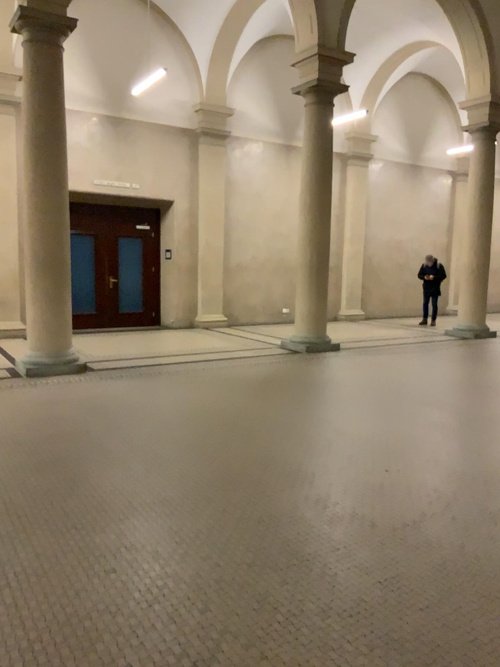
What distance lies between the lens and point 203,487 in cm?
342

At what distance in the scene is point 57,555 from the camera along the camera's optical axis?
8.56 feet

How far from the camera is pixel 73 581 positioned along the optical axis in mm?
2402

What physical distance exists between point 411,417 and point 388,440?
0.67m

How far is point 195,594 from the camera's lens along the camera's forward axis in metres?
2.33

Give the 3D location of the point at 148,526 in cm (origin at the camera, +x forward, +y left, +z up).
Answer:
(291, 53, -105)

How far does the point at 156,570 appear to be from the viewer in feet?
8.20

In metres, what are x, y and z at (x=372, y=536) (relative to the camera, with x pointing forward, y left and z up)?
(2.85, -0.64, -1.08)

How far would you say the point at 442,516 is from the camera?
3115 mm

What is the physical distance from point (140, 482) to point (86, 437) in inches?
40.0

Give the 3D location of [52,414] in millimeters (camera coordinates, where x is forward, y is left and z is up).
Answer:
(4922, 1746, -781)

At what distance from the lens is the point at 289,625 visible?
2154 mm

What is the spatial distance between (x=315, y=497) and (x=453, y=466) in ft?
3.77

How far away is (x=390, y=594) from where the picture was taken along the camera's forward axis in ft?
7.77

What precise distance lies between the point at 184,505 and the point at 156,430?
1.42 meters

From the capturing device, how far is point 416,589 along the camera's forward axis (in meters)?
2.41
